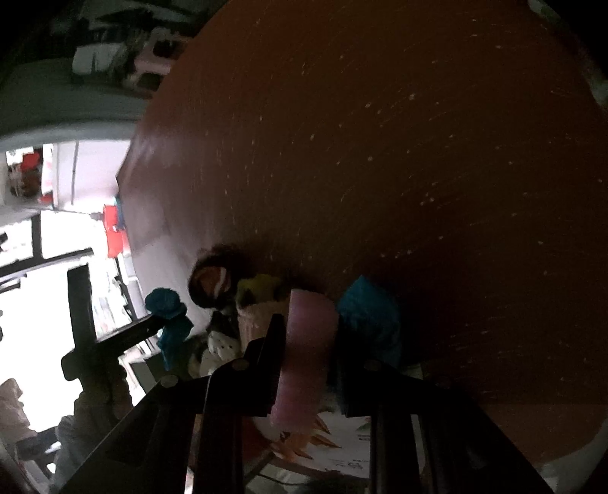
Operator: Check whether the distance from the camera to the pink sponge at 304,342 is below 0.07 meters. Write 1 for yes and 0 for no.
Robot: 0
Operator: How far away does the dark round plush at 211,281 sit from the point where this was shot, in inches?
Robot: Around 8.1 inches.
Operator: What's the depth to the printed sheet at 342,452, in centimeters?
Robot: That's 13.6 centimeters.
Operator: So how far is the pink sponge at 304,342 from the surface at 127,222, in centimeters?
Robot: My estimate is 55.0 centimeters.
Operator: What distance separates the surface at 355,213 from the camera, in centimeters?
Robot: Close to 16.5 centimeters.
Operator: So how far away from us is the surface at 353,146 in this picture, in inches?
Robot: Maybe 6.1 inches.
